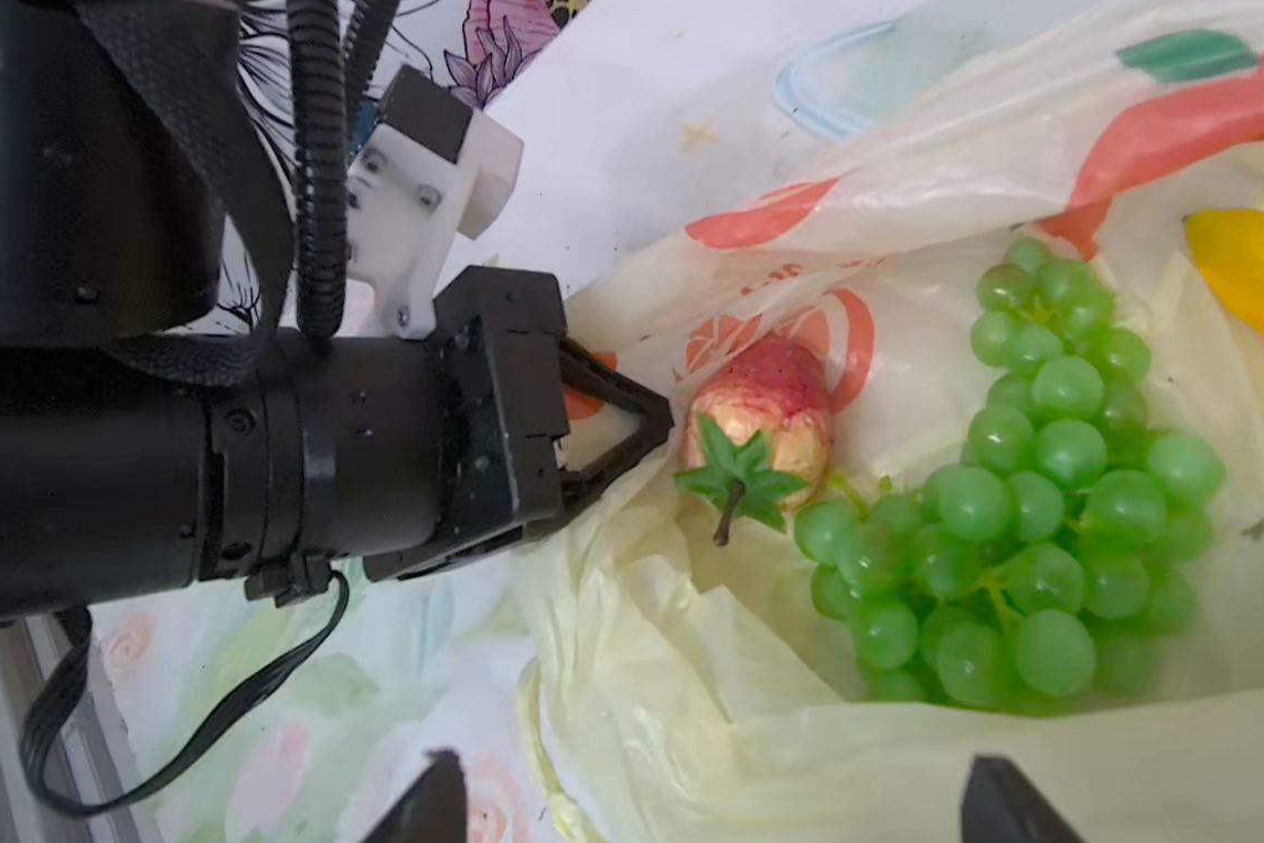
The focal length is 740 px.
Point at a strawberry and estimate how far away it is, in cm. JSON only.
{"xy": [754, 450], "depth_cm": 22.6}
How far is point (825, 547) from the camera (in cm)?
21.6
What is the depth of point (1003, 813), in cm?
8.0
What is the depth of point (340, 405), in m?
0.180
